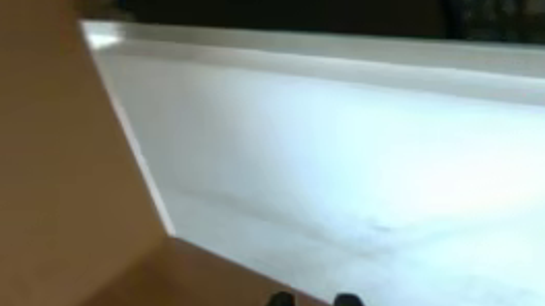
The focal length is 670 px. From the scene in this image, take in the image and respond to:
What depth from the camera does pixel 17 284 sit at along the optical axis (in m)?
1.042

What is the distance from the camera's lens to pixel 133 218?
1.166 meters

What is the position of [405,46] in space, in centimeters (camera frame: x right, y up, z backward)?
(13.6, 10.8, -66.7)

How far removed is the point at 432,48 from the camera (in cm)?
64.3

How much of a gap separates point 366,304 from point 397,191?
0.725ft

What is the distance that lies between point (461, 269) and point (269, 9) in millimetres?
815

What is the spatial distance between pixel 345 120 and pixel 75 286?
0.598 m

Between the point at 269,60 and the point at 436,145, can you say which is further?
the point at 269,60

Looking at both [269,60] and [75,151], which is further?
[75,151]

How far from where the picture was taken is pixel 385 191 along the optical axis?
741 mm

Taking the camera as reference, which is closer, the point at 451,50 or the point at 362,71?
the point at 451,50

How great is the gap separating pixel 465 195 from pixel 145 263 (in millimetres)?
667

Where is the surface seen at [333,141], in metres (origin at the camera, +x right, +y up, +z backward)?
(0.071, 0.014, -0.761)

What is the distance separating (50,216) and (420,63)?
0.666 metres

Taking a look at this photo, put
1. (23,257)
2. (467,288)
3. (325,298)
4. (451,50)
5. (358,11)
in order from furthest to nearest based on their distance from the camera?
(358,11) → (23,257) → (325,298) → (467,288) → (451,50)

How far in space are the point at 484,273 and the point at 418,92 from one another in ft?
0.686

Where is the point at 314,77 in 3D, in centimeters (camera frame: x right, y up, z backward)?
(4.8, 8.3, -73.0)

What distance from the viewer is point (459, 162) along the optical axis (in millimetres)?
639

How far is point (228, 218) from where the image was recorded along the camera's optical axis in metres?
1.040

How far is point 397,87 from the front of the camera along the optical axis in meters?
0.649

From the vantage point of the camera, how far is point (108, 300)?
1102 millimetres

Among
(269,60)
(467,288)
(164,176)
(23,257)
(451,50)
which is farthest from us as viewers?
(164,176)

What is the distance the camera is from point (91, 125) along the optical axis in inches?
42.70
